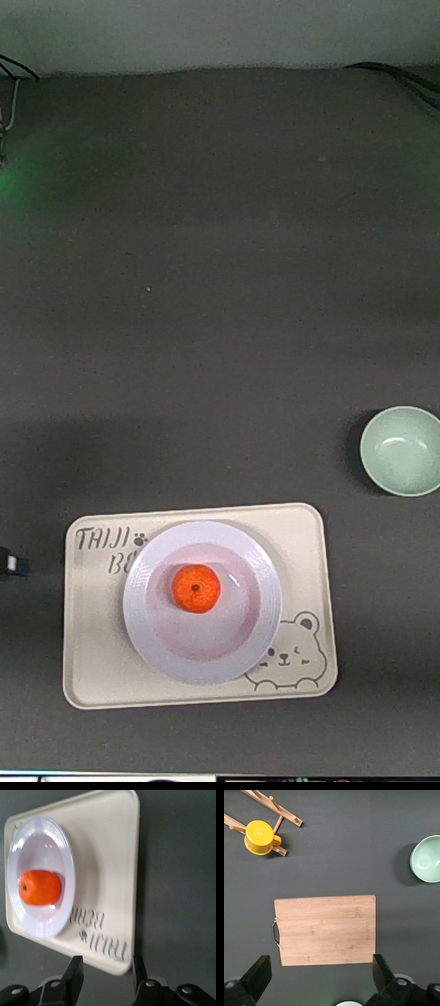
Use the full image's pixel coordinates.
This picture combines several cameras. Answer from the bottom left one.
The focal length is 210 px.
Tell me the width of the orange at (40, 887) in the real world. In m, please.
I'd estimate 0.071 meters.
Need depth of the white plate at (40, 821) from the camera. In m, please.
Approximately 0.370 meters.
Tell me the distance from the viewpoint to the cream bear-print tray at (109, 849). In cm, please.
The camera is 30.7 centimeters from the cream bear-print tray at (109, 849).
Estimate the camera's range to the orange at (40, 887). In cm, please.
Maybe 34.4 centimeters.
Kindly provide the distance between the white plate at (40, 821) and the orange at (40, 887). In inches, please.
Close to 4.8 inches.
